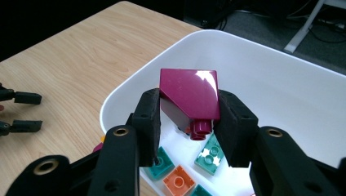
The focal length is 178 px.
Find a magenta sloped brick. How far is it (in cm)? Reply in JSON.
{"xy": [189, 98], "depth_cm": 9.6}
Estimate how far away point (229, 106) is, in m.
0.083
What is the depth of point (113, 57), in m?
0.436
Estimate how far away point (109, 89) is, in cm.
37.2
